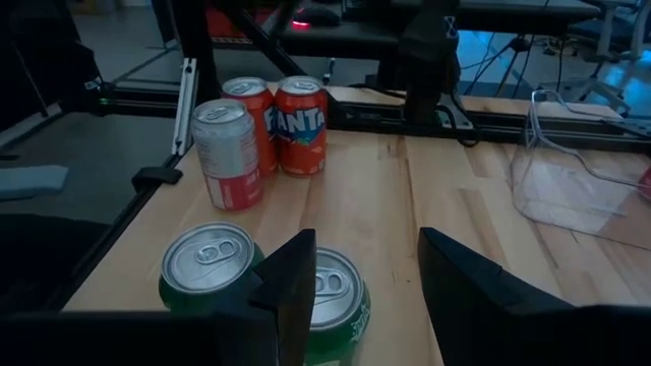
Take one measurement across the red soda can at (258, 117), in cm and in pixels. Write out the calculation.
Real size: about 10.6 cm
Edge pixels: (239, 77), (276, 153)
Size in pixels = sqrt((276 - 239)^2 + (153 - 77)^2) = 85 px
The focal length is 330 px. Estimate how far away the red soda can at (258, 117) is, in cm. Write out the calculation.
Distance from the camera = focal length * real size / size in pixels = 330 * 10.6 / 85 = 41.2 cm
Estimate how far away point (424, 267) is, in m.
0.095
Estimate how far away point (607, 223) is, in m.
0.407
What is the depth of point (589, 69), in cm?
307.9
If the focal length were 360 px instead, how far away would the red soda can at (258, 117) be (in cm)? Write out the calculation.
Distance from the camera = focal length * real size / size in pixels = 360 * 10.6 / 85 = 44.9 cm
